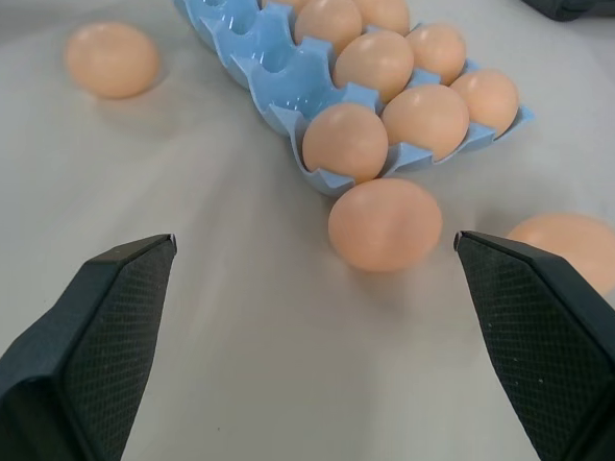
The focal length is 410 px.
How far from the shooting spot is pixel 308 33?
243 millimetres

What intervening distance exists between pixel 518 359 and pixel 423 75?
0.626 feet

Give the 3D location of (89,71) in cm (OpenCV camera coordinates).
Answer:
(-11.4, -8.3, 20.8)

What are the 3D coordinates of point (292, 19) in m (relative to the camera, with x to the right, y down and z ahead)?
(-0.010, -0.135, 0.258)

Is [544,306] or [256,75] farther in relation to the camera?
[256,75]

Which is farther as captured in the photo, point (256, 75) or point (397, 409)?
point (256, 75)

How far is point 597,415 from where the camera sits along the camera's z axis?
6.0 centimetres

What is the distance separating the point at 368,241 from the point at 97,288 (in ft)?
0.38

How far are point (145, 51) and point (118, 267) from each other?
0.623 feet

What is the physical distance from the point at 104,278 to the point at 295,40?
22.4 centimetres

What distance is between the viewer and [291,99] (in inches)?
9.34

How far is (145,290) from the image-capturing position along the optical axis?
0.08 meters

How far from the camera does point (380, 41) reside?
0.22 m

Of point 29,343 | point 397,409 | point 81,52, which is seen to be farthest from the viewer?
point 81,52

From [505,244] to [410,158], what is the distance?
11.2 centimetres

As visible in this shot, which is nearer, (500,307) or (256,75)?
(500,307)

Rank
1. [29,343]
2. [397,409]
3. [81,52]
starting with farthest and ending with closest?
[81,52] > [397,409] > [29,343]

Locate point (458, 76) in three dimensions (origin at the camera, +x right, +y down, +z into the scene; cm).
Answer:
(9.1, -9.3, 24.7)

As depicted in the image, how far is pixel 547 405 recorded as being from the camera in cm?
6.9

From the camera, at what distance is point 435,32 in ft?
0.79

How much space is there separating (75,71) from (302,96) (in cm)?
12.3

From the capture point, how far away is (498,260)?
0.09 meters

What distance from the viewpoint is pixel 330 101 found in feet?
0.74
